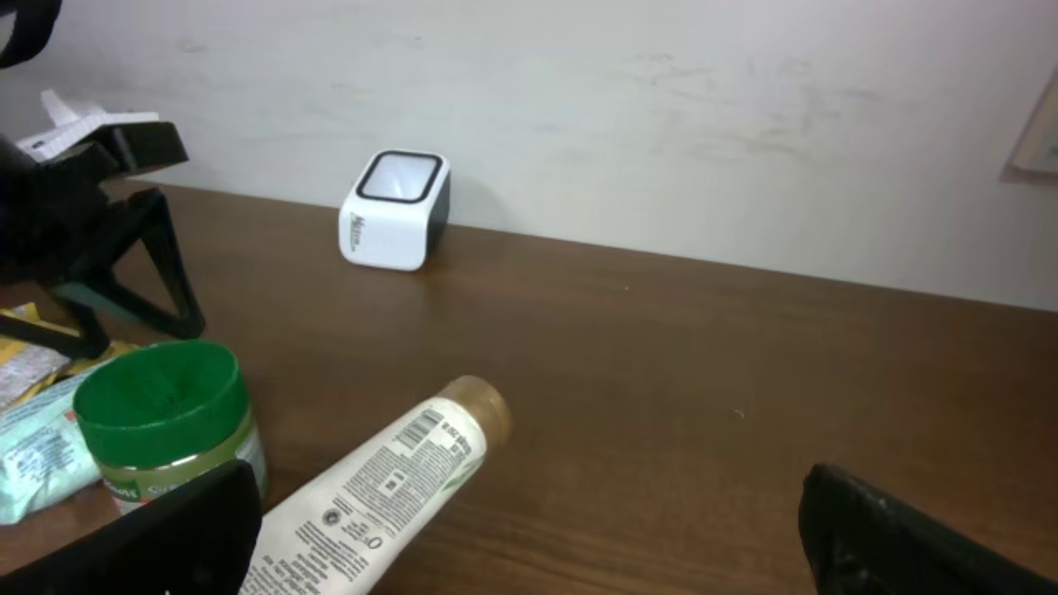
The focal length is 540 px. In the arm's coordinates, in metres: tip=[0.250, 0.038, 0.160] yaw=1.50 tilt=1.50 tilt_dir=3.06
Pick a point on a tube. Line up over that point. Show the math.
Tube: pixel (336, 534)
Spot straight below the gripper: below the image
Error right in the image ≈ -0.076 m
Error up in the image ≈ 0.090 m
Image right, in the arm's axes = (cos(yaw), sin(yaw)) = (cos(1.50), sin(1.50)) = (0.071, 0.997)
Image up, in the arm's axes = (-sin(yaw), cos(yaw)) = (-0.997, 0.071)
Move = error right × image right + error up × image up = -0.076 × (0.071, 0.997) + 0.090 × (-0.997, 0.071) = (-0.095, -0.069) m
New position = tip + move = (0.250, 0.038) + (-0.095, -0.069) = (0.155, -0.031) m
Distance to move = √((-0.095)² + (-0.069)²) = 0.117 m
Lined up to begin with (within 0.02 m)? 0.117 ≥ 0.02, so no
